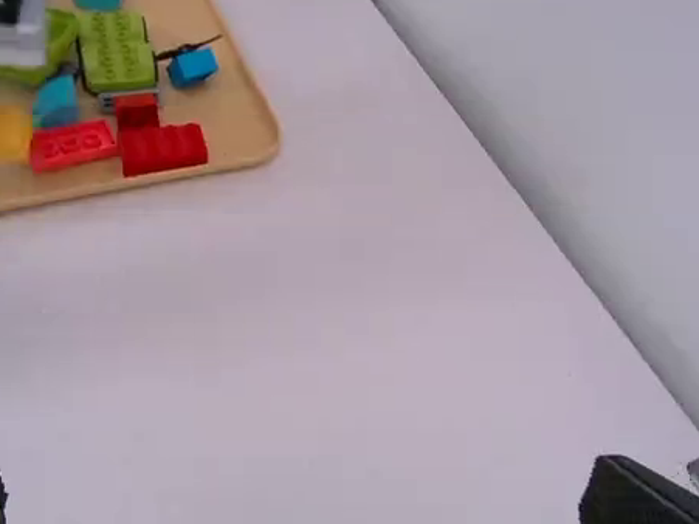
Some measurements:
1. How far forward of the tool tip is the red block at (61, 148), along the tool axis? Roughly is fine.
37 centimetres
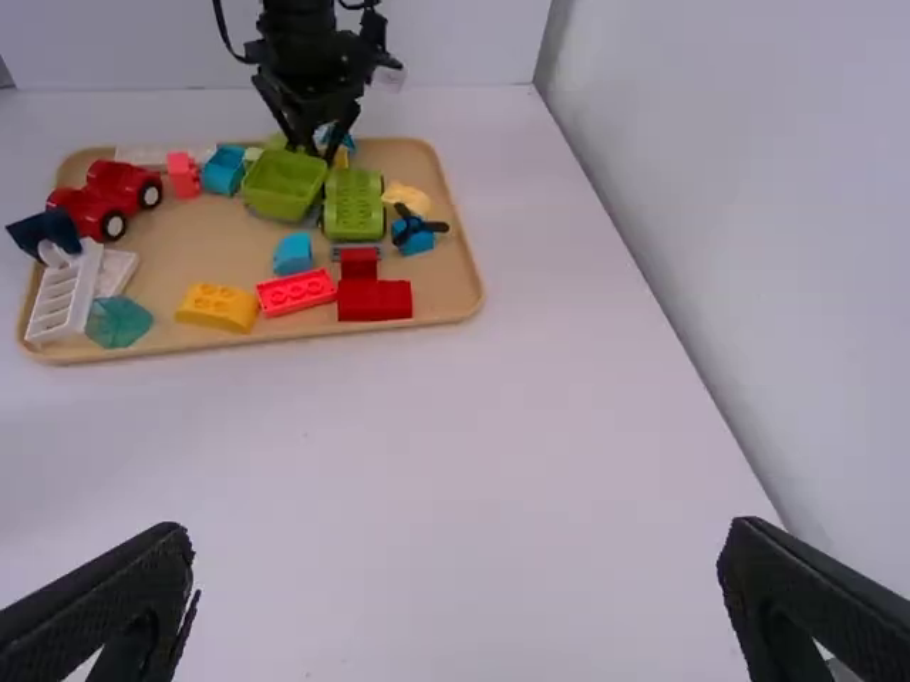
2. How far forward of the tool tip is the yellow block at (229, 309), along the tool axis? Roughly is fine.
35 centimetres
